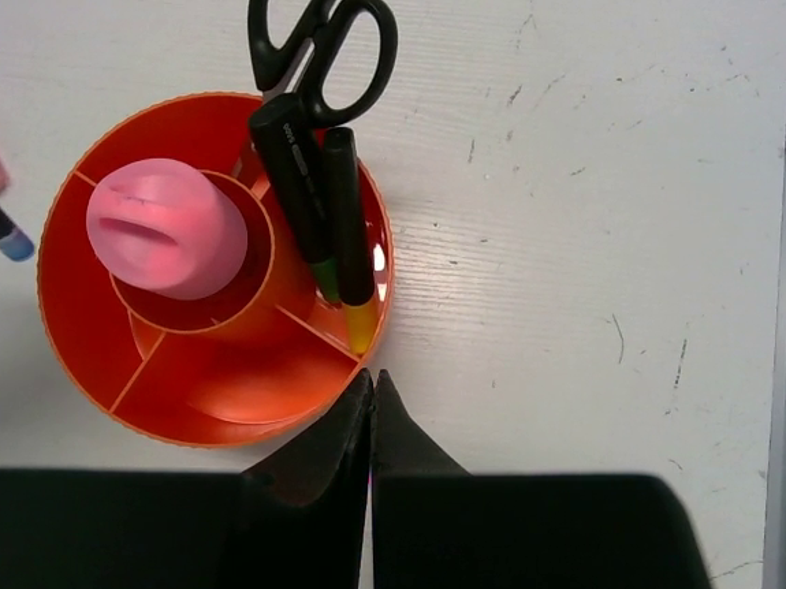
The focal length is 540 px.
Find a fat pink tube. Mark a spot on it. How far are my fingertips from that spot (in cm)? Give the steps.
Where the fingertips would meet: pixel (372, 382), depth ≈ 14.9 cm
Fat pink tube: pixel (167, 228), depth ≈ 15.5 cm
Forward = object depth − fingertip depth = 15.5 − 14.9 = 0.6 cm
Right of the fingertips ≈ -6.0 cm
Down from the fingertips ≈ -4.4 cm
Straight-line distance = √(forward² + right² + down²) = √(0.6² + (-6.0)² + (-4.4)²) = 7.5 cm
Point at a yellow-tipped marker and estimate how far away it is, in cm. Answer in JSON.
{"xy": [350, 226], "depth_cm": 22.3}
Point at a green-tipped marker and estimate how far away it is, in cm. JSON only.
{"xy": [297, 171], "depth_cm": 21.1}
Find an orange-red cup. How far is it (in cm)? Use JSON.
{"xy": [85, 335], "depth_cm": 23.4}
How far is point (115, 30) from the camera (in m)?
0.332
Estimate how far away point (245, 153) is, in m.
0.242
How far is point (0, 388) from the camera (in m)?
0.311
